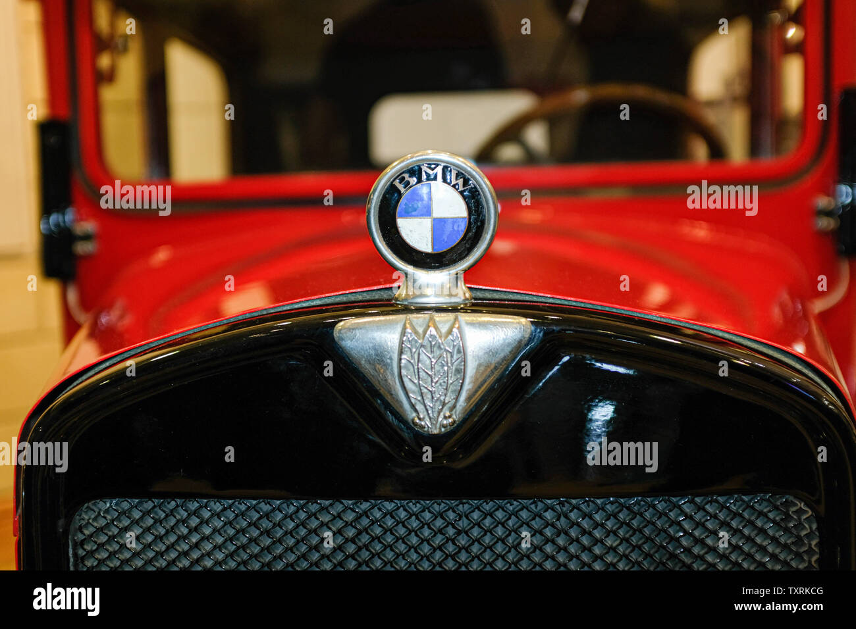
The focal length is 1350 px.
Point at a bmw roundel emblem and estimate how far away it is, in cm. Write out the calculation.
Position in the image: (431, 214)
Edge pixels: (367, 212), (496, 214)
Span in pixels = √((496 − 367)² + (214 − 212)²) = 129 px
Real span ≈ 7.0 cm
Depth = focal length × real span / span in pixels = 1350 × 7.0 / 129 = 73.3 cm
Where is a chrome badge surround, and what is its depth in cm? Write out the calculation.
Position in the image: (433, 360)
Edge pixels: (353, 360), (519, 353)
Span in pixels = √((519 − 353)² + (360 − 353)²) = 166 px
Real span ≈ 8.8 cm
Depth = focal length × real span / span in pixels = 1350 × 8.8 / 166 = 71.6 cm
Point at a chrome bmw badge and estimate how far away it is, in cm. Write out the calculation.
Position in the image: (431, 264)
Edge pixels: (431, 150), (434, 433)
Span in pixels = √((434 − 431)² + (433 − 150)²) = 283 px
Real span ≈ 15.0 cm
Depth = focal length × real span / span in pixels = 1350 × 15.0 / 283 = 71.6 cm
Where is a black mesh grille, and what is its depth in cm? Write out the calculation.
Position in the image: (445, 535)
Edge pixels: (70, 541), (815, 535)
Span in pixels = √((815 − 70)² + (541 − 535)²) = 745 px
Real span ≈ 41.0 cm
Depth = focal length × real span / span in pixels = 1350 × 41.0 / 745 = 74.3 cm
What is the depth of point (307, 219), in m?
1.045
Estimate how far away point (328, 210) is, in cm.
104.6
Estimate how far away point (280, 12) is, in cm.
110.6
